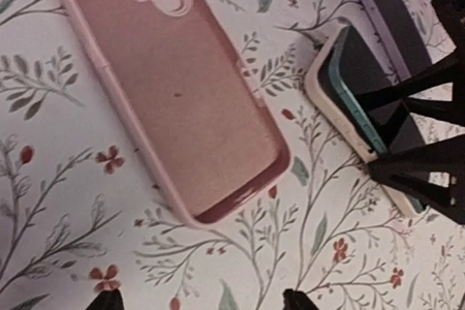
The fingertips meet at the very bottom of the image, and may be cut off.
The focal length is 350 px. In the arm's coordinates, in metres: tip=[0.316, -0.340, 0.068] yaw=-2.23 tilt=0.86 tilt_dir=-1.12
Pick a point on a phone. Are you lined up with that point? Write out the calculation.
Phone: pixel (357, 70)
Where the gripper would land if lowered vertically: (137, 281)
Error right in the image ≈ 0.133 m
Error up in the image ≈ 0.124 m
Image right, in the arm's axes = (cos(yaw), sin(yaw)) = (cos(-2.23), sin(-2.23)) = (-0.612, -0.790)
Image up, in the arm's axes = (-sin(yaw), cos(yaw)) = (0.790, -0.612)
Move = error right · image right + error up · image up = 0.133 · (-0.612, -0.790) + 0.124 · (0.790, -0.612) = (0.017, -0.181) m
Goal = tip + move = (0.316, -0.340) + (0.017, -0.181) = (0.333, -0.521) m
Distance to move = √(0.017² + (-0.181)²) = 0.182 m
Lined up (within 0.02 m)? 0.182 ≥ 0.02, so no
